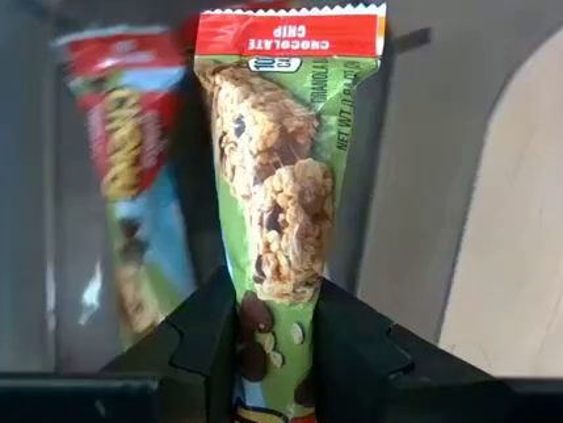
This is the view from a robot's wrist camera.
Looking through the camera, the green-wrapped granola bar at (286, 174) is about 8.5cm away.
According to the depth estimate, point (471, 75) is 16.5cm from the camera.
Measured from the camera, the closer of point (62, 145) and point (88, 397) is point (88, 397).
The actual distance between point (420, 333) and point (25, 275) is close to 16.8cm.
